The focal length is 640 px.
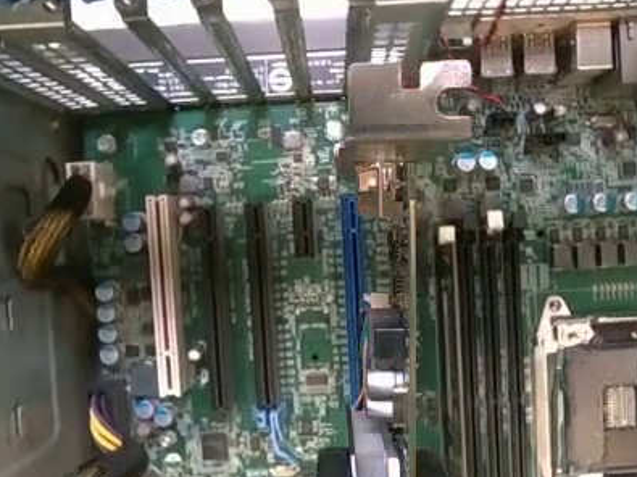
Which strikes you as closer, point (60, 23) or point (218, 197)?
point (60, 23)

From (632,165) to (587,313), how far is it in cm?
6.8

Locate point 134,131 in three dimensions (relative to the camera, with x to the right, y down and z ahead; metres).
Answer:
(-0.080, -0.047, 0.282)

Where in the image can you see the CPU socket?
(618, 402)

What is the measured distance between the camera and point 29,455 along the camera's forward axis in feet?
0.758

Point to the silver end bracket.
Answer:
[397, 105]

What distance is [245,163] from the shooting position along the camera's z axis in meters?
0.281

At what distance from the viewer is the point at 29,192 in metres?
0.247

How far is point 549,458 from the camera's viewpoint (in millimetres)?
273

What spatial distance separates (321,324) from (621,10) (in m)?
0.172

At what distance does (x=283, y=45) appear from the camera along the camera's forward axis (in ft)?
0.673

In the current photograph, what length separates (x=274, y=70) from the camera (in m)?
0.233

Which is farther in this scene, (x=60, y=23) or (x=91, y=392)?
(x=91, y=392)

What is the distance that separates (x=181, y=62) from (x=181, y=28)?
35 millimetres

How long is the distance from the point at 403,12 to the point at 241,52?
2.33 inches

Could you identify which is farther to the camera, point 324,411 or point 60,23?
point 324,411

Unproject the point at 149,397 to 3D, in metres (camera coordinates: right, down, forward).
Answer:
(-0.074, 0.070, 0.277)

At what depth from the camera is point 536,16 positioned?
0.243 m

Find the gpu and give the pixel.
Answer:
[395, 302]

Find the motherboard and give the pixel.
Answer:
[302,145]

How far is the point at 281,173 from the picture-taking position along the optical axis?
0.280 meters
